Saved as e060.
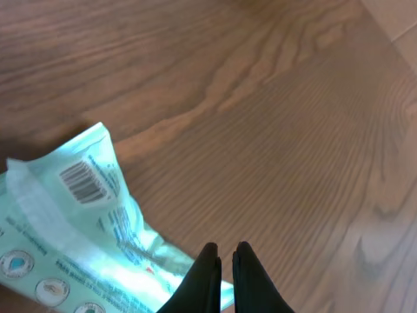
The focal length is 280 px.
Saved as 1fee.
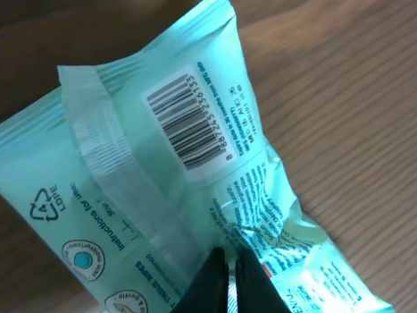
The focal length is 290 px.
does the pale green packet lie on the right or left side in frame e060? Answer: left
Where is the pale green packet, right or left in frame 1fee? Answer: left
